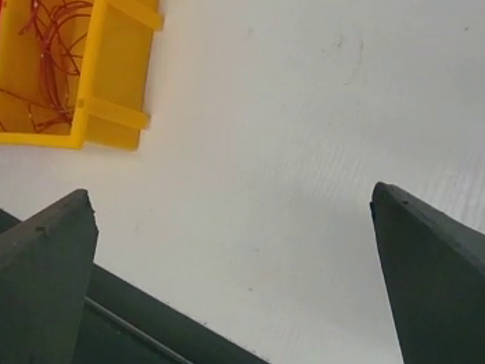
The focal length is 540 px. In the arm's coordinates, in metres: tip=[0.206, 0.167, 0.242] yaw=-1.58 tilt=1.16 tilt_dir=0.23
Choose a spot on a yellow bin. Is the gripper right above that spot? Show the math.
Yellow bin: pixel (108, 42)
Going straight down, the gripper lands at: (408, 230)
Error right in the image ≈ -0.206 m
Error up in the image ≈ 0.146 m
Image right, in the arm's axes = (cos(yaw), sin(yaw)) = (cos(-1.58), sin(-1.58)) = (-0.009, -1.000)
Image up, in the arm's axes = (-sin(yaw), cos(yaw)) = (1.000, -0.009)
Move = error right · image right + error up · image up = -0.206 · (-0.009, -1.000) + 0.146 · (1.000, -0.009) = (0.148, 0.205) m
Goal = tip + move = (0.206, 0.167) + (0.148, 0.205) = (0.354, 0.372) m
Distance to move = √(0.148² + 0.205²) = 0.253 m
Lined up (within 0.02 m)? 0.253 ≥ 0.02, so no
